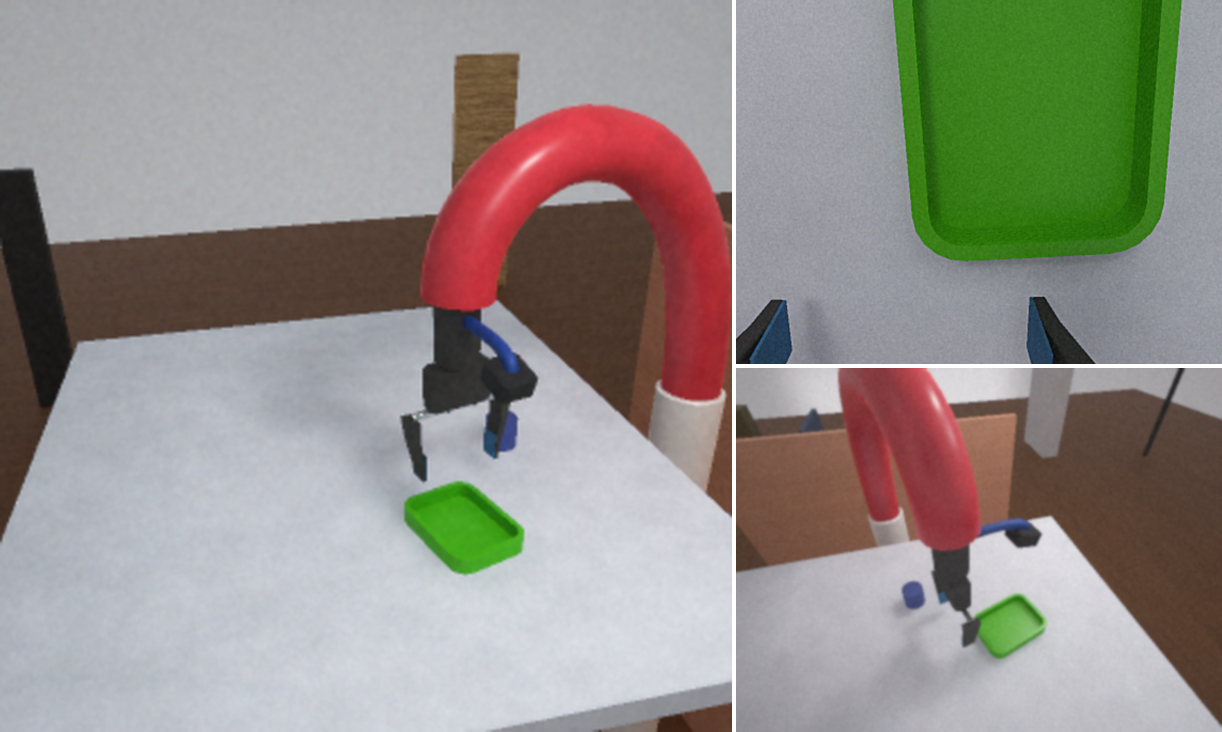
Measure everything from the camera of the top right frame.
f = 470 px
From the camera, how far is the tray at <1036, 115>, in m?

Measured from the camera, the tray at <1036, 115> is 0.173 metres away.

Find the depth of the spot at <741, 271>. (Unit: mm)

The spot at <741, 271> is at a depth of 190 millimetres.

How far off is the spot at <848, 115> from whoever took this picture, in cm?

Measured from the camera, the spot at <848, 115> is 17.2 centimetres away.

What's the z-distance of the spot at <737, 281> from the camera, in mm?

Along the camera's viewing axis, the spot at <737, 281> is 191 millimetres out.

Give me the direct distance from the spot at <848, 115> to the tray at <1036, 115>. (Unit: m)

The distance separating the spot at <848, 115> and the tray at <1036, 115> is roughly 0.069 metres.

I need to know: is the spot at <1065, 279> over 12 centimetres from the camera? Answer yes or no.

yes

